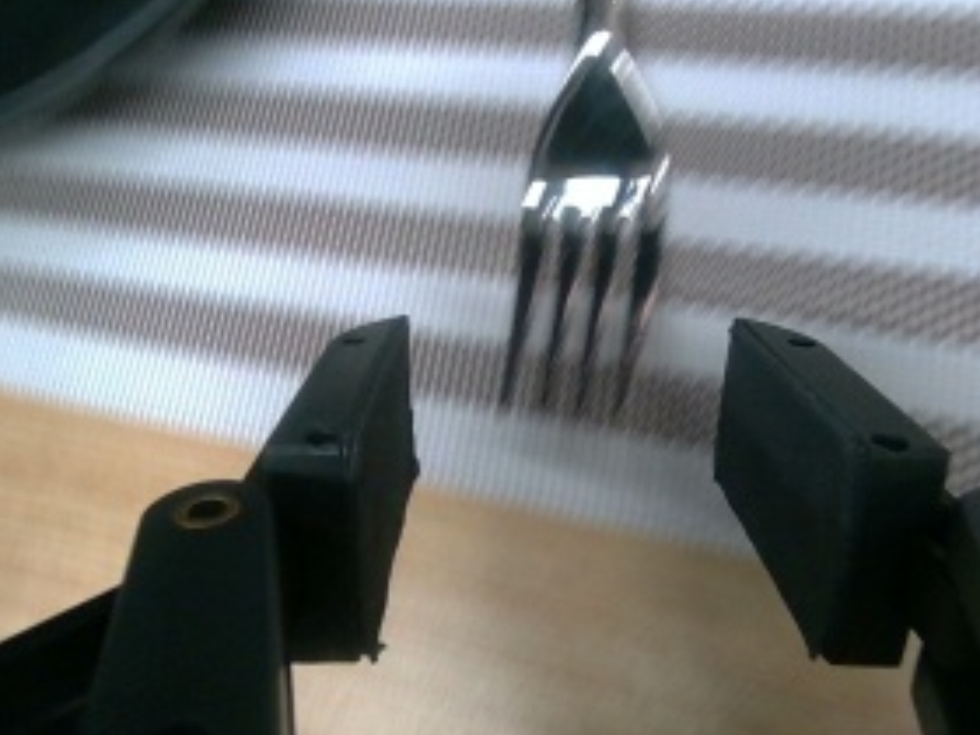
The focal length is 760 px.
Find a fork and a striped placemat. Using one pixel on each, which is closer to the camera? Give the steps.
Fork: at (600, 162), depth ≈ 13.3 cm
Striped placemat: at (113, 260), depth ≈ 15.7 cm
Comparison: 13.3 < 15.7
Closer: fork
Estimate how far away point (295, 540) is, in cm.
7.2
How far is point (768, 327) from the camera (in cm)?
9.2
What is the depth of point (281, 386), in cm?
14.1
